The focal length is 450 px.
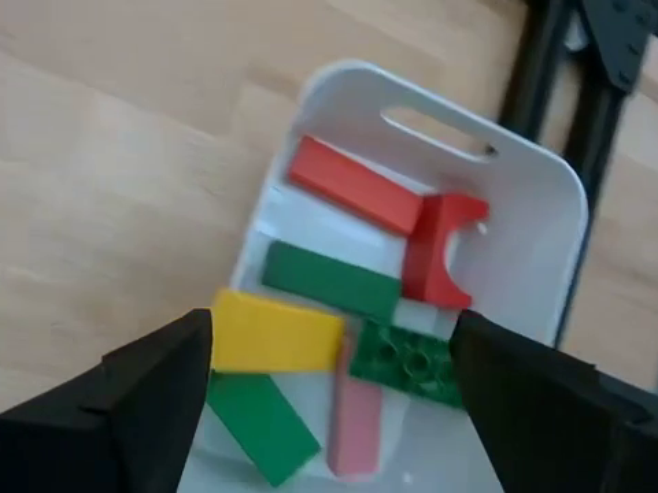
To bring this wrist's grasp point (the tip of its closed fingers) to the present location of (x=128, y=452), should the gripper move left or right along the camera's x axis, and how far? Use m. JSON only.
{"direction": "left", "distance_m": 0.031}

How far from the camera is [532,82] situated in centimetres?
27.8

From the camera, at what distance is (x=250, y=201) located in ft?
0.78

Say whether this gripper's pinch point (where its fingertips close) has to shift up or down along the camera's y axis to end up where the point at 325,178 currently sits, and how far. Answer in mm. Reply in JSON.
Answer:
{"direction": "up", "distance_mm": 55}

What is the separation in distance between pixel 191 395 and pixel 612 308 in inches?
12.86

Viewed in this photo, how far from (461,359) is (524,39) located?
10.45 inches

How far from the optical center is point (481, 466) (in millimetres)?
215

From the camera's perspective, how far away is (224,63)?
0.764ft

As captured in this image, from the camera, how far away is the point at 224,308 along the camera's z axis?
0.17 meters

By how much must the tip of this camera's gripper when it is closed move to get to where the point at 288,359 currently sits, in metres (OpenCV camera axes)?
(-0.021, 0.033, 0.094)

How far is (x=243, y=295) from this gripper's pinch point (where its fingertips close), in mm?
80

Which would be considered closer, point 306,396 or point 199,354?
point 199,354

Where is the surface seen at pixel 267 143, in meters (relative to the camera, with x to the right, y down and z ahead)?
(-0.034, -0.057, 0.241)

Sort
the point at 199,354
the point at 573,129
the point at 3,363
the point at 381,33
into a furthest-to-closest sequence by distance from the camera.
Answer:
1. the point at 573,129
2. the point at 381,33
3. the point at 3,363
4. the point at 199,354

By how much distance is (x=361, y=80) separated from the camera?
179 mm

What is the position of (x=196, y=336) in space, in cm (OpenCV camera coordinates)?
(-2.7, 1.8, 8.7)

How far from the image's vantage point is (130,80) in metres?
0.22

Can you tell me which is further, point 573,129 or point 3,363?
point 573,129

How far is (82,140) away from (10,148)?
3.3cm

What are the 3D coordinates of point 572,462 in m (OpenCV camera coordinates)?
(0.037, 0.033, 0.069)

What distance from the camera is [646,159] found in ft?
1.09

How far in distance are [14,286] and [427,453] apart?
22.9 cm

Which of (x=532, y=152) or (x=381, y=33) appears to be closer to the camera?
(x=532, y=152)

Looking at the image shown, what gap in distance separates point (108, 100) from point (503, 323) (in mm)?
227

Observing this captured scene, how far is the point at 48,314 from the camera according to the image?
20.4 cm

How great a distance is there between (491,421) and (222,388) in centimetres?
14.0

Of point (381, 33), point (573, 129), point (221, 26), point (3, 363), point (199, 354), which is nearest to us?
point (199, 354)
